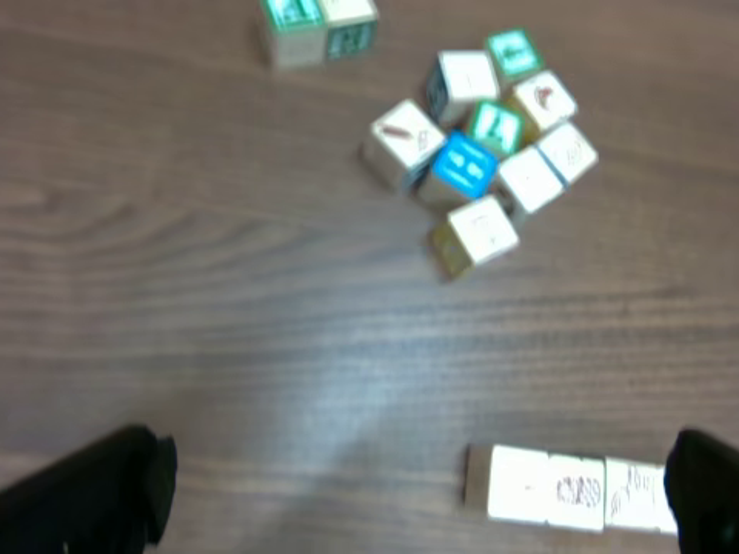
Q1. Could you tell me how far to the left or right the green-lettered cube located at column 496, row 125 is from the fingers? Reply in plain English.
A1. 53 mm right, more or less.

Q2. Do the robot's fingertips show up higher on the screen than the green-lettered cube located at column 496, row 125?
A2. No.

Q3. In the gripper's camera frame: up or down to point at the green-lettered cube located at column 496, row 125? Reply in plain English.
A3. Up, toward the green-lettered cube located at column 496, row 125.

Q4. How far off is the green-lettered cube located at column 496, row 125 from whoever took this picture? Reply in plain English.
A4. Looks like 283 mm.

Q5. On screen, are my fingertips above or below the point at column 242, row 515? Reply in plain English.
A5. In the picture, the fingertips are above the point at column 242, row 515.

